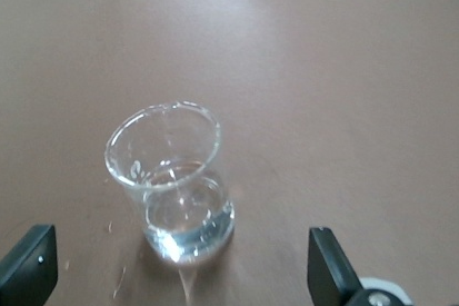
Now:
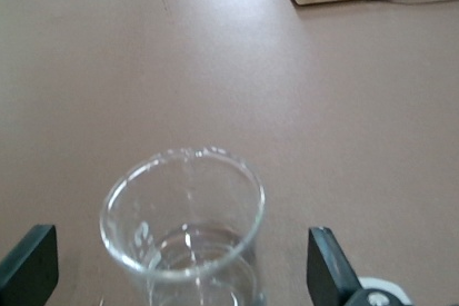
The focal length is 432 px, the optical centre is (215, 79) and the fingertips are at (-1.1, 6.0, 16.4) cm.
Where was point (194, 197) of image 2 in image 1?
[173, 143]
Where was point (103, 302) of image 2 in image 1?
[112, 224]
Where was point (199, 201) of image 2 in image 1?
[176, 145]
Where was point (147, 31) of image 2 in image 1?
[123, 6]
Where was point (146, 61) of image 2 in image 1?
[125, 34]
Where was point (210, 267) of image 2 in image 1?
[184, 180]
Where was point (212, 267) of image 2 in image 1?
[186, 179]
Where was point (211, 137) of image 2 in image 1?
[185, 96]
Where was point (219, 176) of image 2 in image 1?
[189, 122]
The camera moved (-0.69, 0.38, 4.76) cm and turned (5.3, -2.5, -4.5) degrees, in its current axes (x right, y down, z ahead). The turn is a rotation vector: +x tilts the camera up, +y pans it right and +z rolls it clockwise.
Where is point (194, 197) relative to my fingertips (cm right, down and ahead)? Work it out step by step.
Same point in image 1: (173, 143)
Lens distortion: small
Without the rotation = (173, 143) rotated by (-5.3, 2.5, 4.5) degrees = (185, 181)
Disparity in y = 181 - 197 = -16 px
Pixels from centre = 181 - 79 = 102 px
Depth = (focal length · move down - pixels from centre · move ahead) / disparity = (432 · 0.38 - 102 · 4.76) / (-16) = (164.16 - 485.52) / (-16) = -321.36 / (-16) = 20.1 cm
Right of the camera = (x - centre x) · depth / focal length = (194 - 215) · 20.1 / 432 = -1.0 cm
Down from the camera = (y - centre y) · depth / focal length = (197 - 79) · 20.1 / 432 = 5.5 cm
From the fingertips = (right, down, depth) - fingertips = (-1.0, 5.5, 20.1) - (-1.1, 6.0, 16.4) = (0.1, -0.5, 3.7) cm
Between the fingers? no
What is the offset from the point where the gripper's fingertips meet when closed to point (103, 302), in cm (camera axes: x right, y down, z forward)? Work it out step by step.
Same point in image 1: (112, 224)
Lens distortion: small
Without the rotation = (112, 224) rotated by (-5.3, 2.5, 4.5) degrees = (116, 260)
Disparity in y = 260 - 302 = -42 px
Pixels from centre = 260 - 79 = 181 px
Depth = (focal length · move down - pixels from centre · move ahead) / disparity = (432 · 0.38 - 181 · 4.76) / (-42) = (164.16 - 861.56) / (-42) = -697.4 / (-42) = 16.6 cm
Right of the camera = (x - centre x) · depth / focal length = (103 - 215) · 16.6 / 432 = -4.3 cm
Down from the camera = (y - centre y) · depth / focal length = (302 - 79) · 16.6 / 432 = 8.6 cm
From the fingertips = (right, down, depth) - fingertips = (-4.3, 8.6, 16.6) - (-1.1, 6.0, 16.4) = (-3.2, 2.6, 0.2) cm
Between the fingers? no
